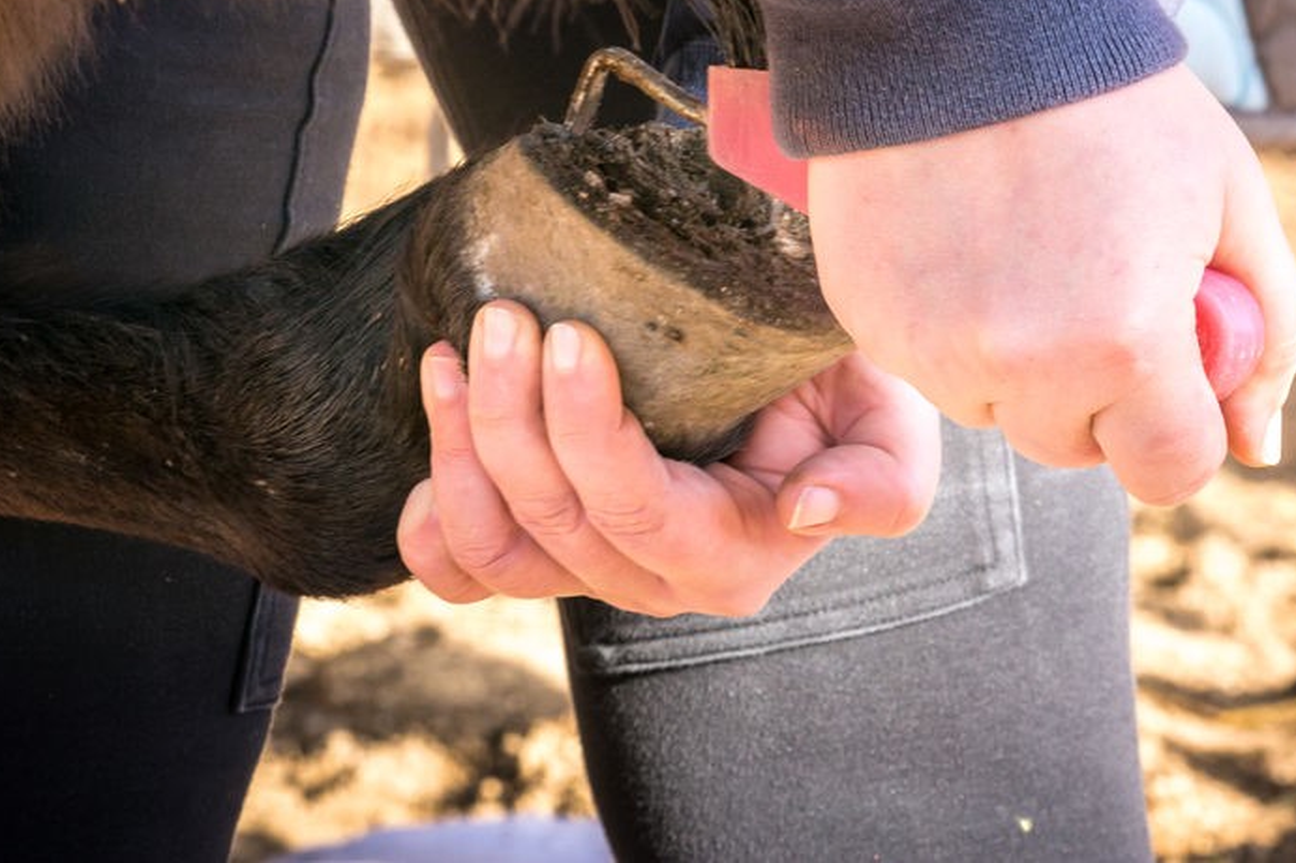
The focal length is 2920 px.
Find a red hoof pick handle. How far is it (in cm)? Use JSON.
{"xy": [788, 181], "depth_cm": 62.7}
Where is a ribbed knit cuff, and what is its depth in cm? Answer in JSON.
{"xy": [968, 30], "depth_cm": 55.7}
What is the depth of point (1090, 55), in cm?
55.6
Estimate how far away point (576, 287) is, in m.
0.681
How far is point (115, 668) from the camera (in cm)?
85.7
